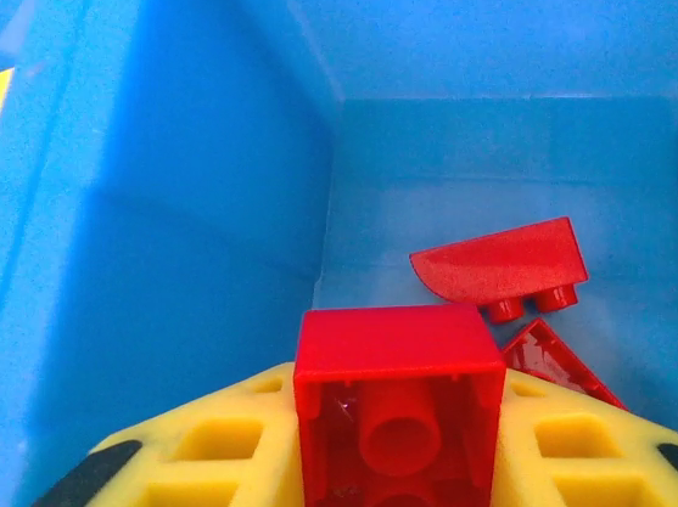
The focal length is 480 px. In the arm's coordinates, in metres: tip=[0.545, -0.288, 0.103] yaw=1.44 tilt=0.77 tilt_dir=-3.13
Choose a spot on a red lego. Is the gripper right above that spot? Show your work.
Red lego: at (396, 355)
Going straight down, the gripper lands at: (397, 395)
Offset right in the image ≈ 0.003 m
Offset up in the image ≈ 0.006 m
Image right, in the arm's axes = (cos(yaw), sin(yaw)) = (cos(1.44), sin(1.44)) = (0.130, 0.991)
Image up, in the arm's axes = (-sin(yaw), cos(yaw)) = (-0.991, 0.130)
Move = offset right * image right + offset up * image up = 0.003 * (0.130, 0.991) + 0.006 * (-0.991, 0.130) = (-0.006, 0.004) m
Target = tip + move = (0.545, -0.288) + (-0.006, 0.004) = (0.539, -0.284) m
Length of the move = sqrt((-0.006)^2 + 0.004^2) = 0.007 m
Lined up (within 0.02 m)? 0.007 < 0.02, so yes
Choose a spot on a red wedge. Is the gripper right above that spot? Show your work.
Red wedge: at (500, 264)
Going straight down, the gripper lands at: (397, 395)
Offset right in the image ≈ 0.024 m
Offset up in the image ≈ 0.033 m
Image right, in the arm's axes = (cos(yaw), sin(yaw)) = (cos(1.44), sin(1.44)) = (0.130, 0.991)
Image up, in the arm's axes = (-sin(yaw), cos(yaw)) = (-0.991, 0.130)
Move = offset right * image right + offset up * image up = 0.024 * (0.130, 0.991) + 0.033 * (-0.991, 0.130) = (-0.030, 0.028) m
Target = tip + move = (0.545, -0.288) + (-0.030, 0.028) = (0.515, -0.260) m
Length of the move = sqrt((-0.030)^2 + 0.028^2) = 0.041 m
Lined up (within 0.02 m)? 0.041 >= 0.02, so no
